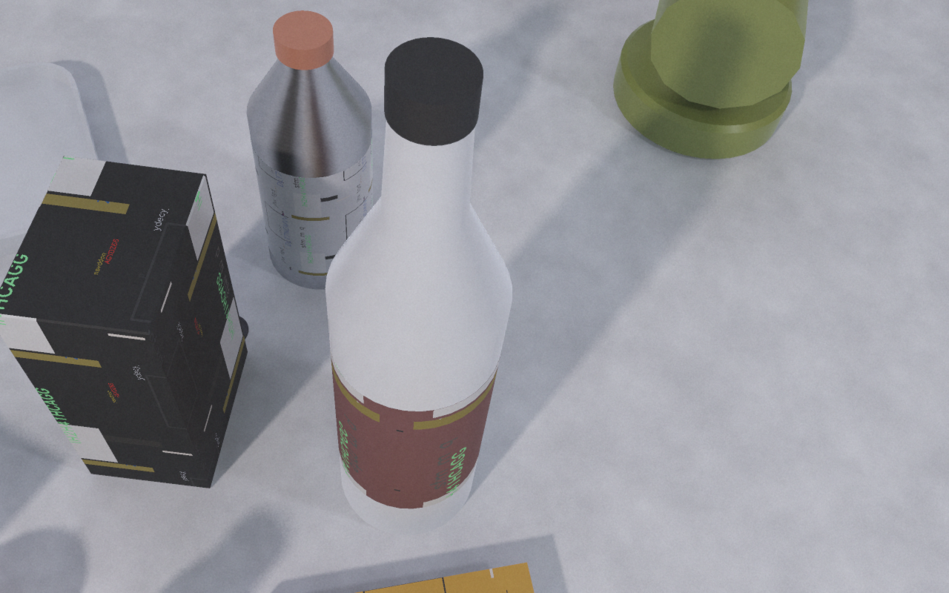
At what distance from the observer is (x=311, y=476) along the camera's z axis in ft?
1.684

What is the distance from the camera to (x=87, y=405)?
43.0 centimetres

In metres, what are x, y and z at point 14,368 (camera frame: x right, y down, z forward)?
(-0.273, 0.043, 0.535)

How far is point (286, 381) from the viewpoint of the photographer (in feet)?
1.791

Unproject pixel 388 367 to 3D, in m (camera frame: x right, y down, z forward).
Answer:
(-0.033, 0.027, 0.348)

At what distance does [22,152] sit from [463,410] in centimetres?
41.5

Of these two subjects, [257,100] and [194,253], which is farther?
[257,100]

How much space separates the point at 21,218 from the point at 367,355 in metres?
0.362

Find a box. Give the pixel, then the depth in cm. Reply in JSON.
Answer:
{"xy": [128, 319], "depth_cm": 37.2}

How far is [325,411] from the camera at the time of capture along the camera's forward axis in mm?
537

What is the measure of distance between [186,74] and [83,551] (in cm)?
36.7

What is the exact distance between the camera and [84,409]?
434 mm

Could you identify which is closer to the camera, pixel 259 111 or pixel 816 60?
pixel 259 111

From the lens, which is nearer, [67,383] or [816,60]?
[67,383]

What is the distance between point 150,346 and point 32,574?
181 millimetres

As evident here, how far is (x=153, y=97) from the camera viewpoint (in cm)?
66.8

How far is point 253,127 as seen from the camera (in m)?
0.487

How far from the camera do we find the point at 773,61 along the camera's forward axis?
0.607 m
